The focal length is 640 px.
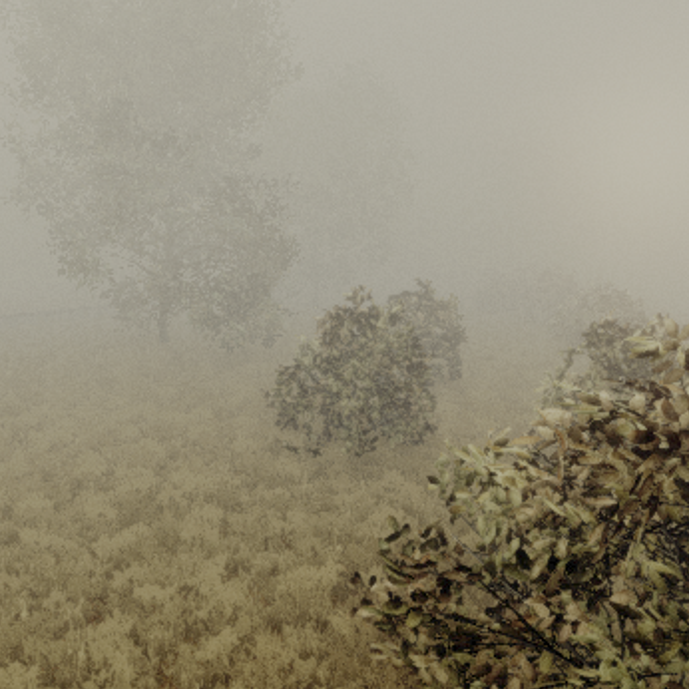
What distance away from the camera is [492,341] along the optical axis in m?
30.9

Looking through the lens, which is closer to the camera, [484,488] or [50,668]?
[484,488]

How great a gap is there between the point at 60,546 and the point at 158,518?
179 cm

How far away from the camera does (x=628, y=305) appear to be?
28073 millimetres

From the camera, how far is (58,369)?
23.8m

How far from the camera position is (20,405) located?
16981 millimetres

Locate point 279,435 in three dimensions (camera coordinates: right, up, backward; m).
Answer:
(-1.53, -2.00, -14.41)

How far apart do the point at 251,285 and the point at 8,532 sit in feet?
61.5

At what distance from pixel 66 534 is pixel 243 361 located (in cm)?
1639

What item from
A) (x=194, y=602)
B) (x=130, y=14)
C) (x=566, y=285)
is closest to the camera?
(x=194, y=602)

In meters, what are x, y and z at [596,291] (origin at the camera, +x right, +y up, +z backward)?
(11.61, 2.62, -31.74)

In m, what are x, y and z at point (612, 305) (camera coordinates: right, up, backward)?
(11.33, 1.80, -29.25)

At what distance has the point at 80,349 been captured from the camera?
28.1m

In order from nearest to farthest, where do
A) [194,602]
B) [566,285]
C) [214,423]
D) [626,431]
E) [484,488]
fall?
[626,431] → [484,488] → [194,602] → [214,423] → [566,285]

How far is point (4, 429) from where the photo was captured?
15113mm

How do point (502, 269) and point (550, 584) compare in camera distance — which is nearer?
point (550, 584)

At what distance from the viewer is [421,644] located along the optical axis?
16.1 ft

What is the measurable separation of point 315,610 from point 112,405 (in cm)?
1144

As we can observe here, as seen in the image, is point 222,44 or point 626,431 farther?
point 222,44
